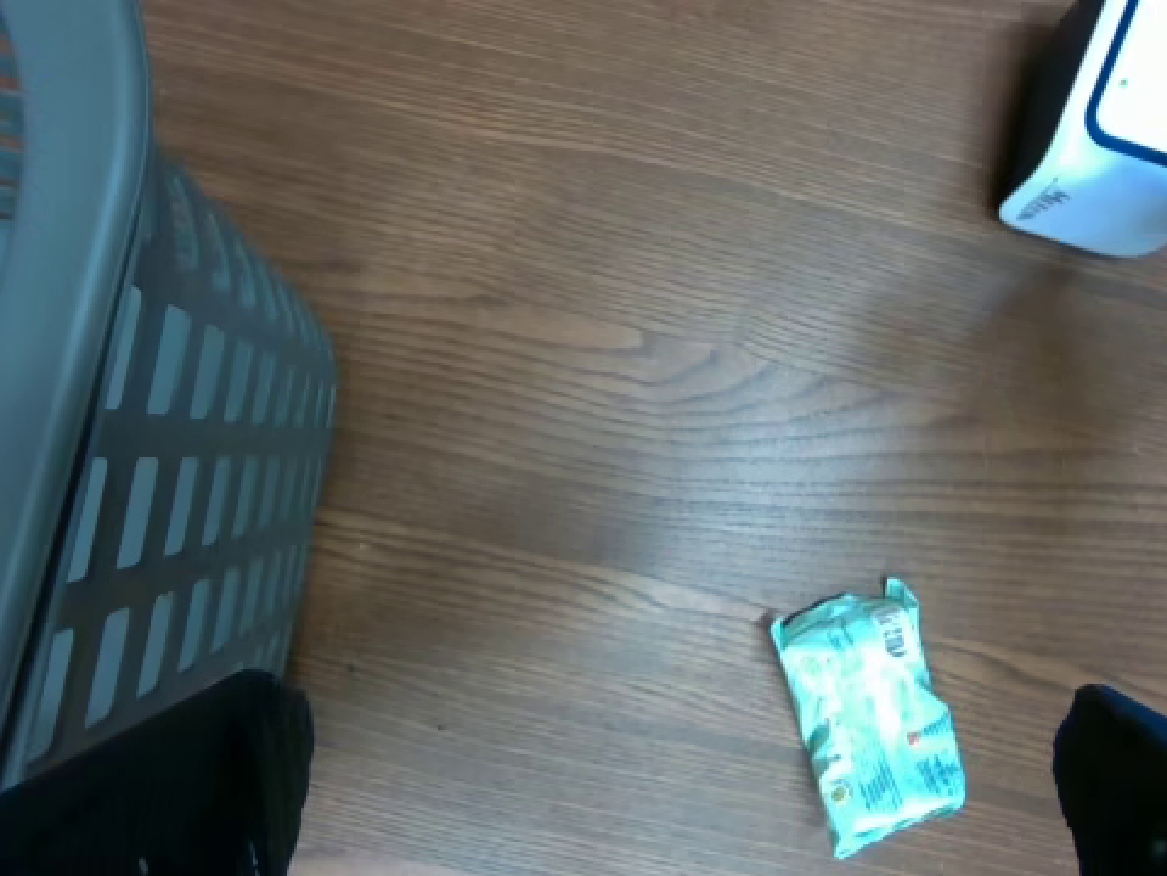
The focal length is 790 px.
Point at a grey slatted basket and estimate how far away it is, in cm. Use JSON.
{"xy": [176, 509], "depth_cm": 20.5}
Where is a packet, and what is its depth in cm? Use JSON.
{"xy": [874, 719], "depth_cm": 38.5}
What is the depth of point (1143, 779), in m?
0.079
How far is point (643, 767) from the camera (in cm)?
40.0
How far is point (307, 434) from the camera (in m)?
0.327
